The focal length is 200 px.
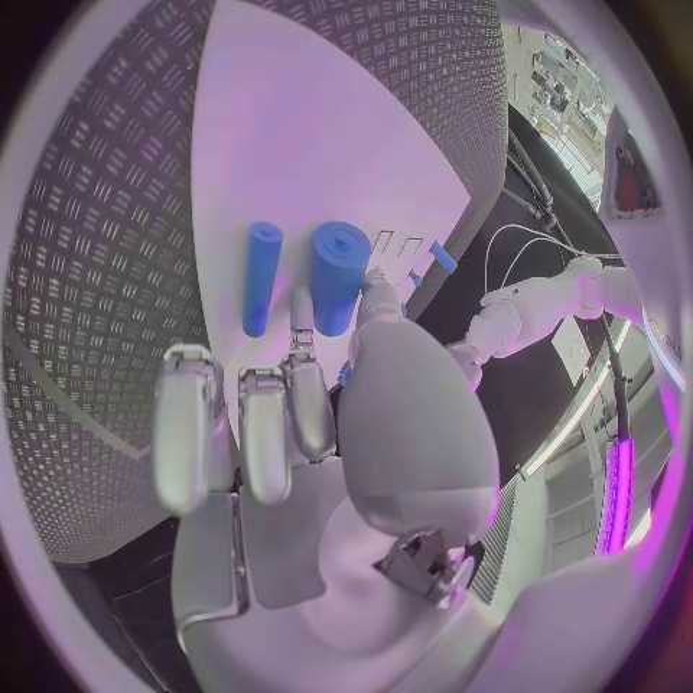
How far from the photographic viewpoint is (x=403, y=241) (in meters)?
0.158

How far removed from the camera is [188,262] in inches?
2.67

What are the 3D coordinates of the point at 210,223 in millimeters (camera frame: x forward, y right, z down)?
(62, -52, -39)

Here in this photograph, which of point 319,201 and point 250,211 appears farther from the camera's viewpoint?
point 319,201

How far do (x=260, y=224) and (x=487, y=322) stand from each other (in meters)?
0.398

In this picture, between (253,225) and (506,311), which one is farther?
(506,311)

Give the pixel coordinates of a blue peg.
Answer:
(341,276)

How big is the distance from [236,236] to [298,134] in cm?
4.4

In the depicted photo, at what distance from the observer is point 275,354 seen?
15.7cm

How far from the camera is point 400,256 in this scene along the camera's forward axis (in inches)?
6.91

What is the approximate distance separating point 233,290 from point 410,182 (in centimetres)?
14.4

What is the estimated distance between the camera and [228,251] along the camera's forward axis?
0.248ft

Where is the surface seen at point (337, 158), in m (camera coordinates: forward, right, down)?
(0.079, -0.001, -0.074)

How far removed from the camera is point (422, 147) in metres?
0.110

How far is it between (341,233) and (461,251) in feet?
2.174

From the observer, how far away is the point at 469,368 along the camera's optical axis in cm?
32.4

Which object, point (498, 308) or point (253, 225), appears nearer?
point (253, 225)

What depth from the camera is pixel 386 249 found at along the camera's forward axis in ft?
0.489
